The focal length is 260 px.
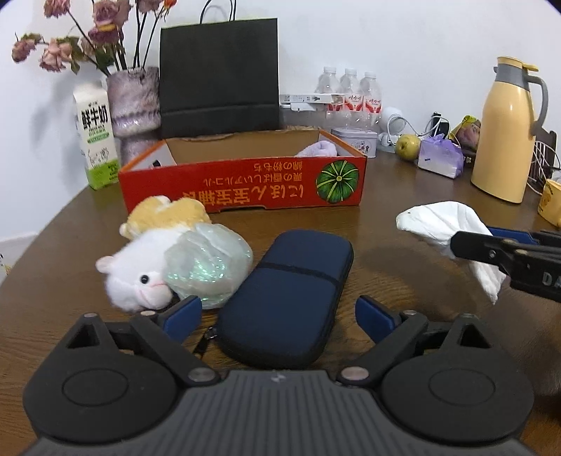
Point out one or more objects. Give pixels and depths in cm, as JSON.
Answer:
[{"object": "shiny wrapped ball", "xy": [207, 263], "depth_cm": 14.9}, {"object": "lilac cloth", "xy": [317, 149], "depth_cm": 37.1}, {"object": "navy case", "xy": [284, 294], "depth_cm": 16.7}]

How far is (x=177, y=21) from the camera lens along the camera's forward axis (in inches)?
17.49

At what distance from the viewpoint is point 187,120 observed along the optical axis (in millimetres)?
488

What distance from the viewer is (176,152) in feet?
1.604

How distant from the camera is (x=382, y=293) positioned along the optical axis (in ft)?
0.673

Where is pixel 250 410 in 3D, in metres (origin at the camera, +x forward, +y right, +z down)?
(0.046, -0.006, 0.038)

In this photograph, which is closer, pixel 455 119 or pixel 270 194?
pixel 270 194

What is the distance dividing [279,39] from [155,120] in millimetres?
368

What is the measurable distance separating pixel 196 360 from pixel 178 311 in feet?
0.169

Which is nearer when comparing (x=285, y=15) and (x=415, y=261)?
(x=415, y=261)

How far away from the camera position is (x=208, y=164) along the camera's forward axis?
294mm

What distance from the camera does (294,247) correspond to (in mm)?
217

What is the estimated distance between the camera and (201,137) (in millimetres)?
489

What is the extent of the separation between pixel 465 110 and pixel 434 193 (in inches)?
25.23

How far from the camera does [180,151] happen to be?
0.490 meters

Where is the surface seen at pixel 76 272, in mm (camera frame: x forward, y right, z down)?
(224, -225, 43)

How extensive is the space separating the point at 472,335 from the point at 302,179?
0.894 ft

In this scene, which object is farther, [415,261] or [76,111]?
[76,111]
